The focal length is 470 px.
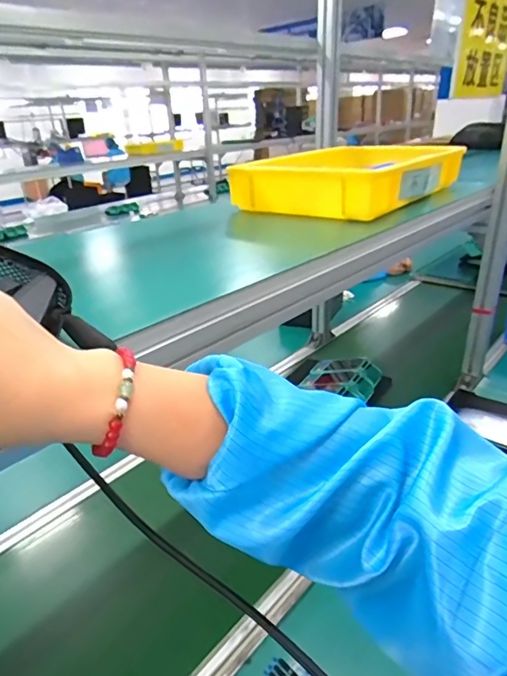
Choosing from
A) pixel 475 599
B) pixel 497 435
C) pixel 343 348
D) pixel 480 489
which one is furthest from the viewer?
pixel 343 348

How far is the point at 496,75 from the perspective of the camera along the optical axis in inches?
29.90

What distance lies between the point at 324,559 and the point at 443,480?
0.289ft

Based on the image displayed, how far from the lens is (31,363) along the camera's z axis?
203 millimetres

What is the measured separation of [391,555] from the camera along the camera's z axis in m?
0.244

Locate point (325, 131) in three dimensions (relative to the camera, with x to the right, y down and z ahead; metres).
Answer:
(0.184, -0.536, 1.269)

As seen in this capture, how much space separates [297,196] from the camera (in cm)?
80.5

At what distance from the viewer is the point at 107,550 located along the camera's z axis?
77.7 centimetres

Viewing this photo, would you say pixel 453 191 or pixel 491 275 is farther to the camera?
pixel 491 275

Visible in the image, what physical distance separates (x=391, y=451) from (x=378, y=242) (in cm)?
47.7

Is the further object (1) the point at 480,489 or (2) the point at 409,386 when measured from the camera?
(2) the point at 409,386

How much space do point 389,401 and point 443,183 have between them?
0.559 meters

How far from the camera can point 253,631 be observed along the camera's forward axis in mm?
643

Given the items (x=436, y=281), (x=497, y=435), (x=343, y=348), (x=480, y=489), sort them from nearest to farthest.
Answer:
(x=480, y=489) < (x=497, y=435) < (x=343, y=348) < (x=436, y=281)

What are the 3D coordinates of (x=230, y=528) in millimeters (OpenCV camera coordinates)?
(-12, 100, 244)

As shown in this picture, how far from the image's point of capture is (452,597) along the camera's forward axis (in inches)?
8.41

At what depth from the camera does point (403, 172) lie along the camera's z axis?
80.4 centimetres

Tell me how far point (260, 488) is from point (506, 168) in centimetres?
113.6

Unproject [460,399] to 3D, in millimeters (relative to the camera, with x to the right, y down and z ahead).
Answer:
(467, 140, 1089)

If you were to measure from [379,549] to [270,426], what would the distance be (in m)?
0.092

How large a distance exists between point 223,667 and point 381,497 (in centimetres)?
50.9

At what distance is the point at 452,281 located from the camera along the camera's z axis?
199.9 centimetres

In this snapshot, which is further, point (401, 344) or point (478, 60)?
point (401, 344)
